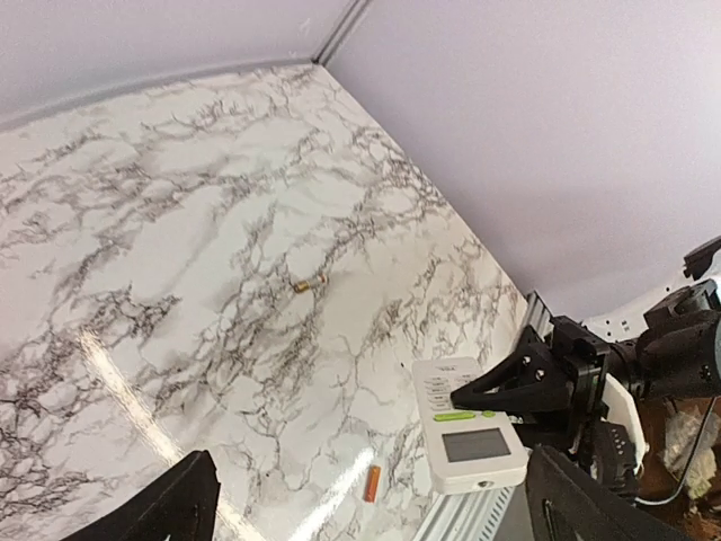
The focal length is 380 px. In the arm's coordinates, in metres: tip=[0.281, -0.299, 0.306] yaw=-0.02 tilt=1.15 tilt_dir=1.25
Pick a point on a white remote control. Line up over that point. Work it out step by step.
White remote control: at (477, 451)
Where the gripper would land: (205, 497)
Gap right in the image ≈ 0.109 m
Gap up in the image ≈ 0.024 m
Image right, in the arm's axes = (cos(yaw), sin(yaw)) = (cos(-0.02), sin(-0.02)) = (1.000, -0.020)
Image up, in the arm's axes = (-sin(yaw), cos(yaw)) = (0.020, 1.000)
Move = gap right × image right + gap up × image up = 0.109 × (1.000, -0.020) + 0.024 × (0.020, 1.000) = (0.109, 0.022) m
Goal = tip + move = (0.281, -0.299) + (0.109, 0.022) = (0.390, -0.277) m
Distance to move = √(0.109² + 0.022²) = 0.111 m
Lined up to begin with (within 0.02 m)? 0.111 ≥ 0.02, so no
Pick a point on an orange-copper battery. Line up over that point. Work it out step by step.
Orange-copper battery: at (374, 476)
Where the gripper would land: (205, 497)
Gap right in the image ≈ 0.185 m
Gap up in the image ≈ 0.042 m
Image right, in the arm's axes = (cos(yaw), sin(yaw)) = (cos(-0.02), sin(-0.02)) = (1.000, -0.020)
Image up, in the arm's axes = (-sin(yaw), cos(yaw)) = (0.020, 1.000)
Move = gap right × image right + gap up × image up = 0.185 × (1.000, -0.020) + 0.042 × (0.020, 1.000) = (0.186, 0.038) m
Goal = tip + move = (0.281, -0.299) + (0.186, 0.038) = (0.467, -0.261) m
Distance to move = √(0.186² + 0.038²) = 0.190 m
Lined up to begin with (within 0.02 m)? 0.190 ≥ 0.02, so no
